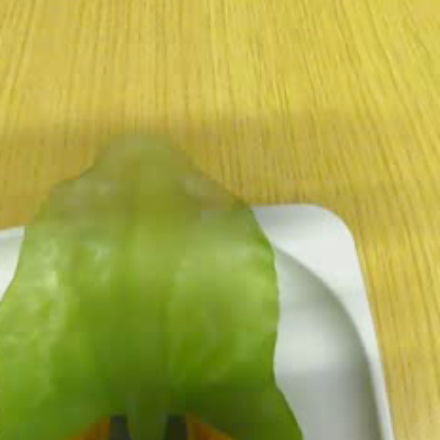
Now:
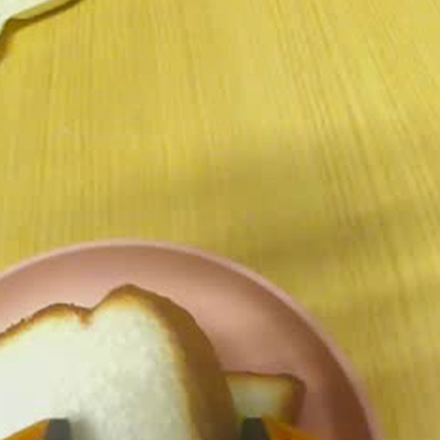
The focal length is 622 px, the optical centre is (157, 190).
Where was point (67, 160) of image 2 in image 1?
out of view
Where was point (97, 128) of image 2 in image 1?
out of view
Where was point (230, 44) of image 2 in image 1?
out of view
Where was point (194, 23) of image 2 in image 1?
out of view
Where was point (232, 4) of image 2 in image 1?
out of view
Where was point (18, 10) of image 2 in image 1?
out of view
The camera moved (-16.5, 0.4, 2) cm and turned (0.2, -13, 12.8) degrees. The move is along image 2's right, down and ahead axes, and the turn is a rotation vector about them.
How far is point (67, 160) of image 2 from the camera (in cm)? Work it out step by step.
Same point in image 1: out of view, so can't triangulate
Depth by eye: about 31.0 cm
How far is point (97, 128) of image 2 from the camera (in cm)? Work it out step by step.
Same point in image 1: out of view, so can't triangulate
Depth by eye: about 31.5 cm
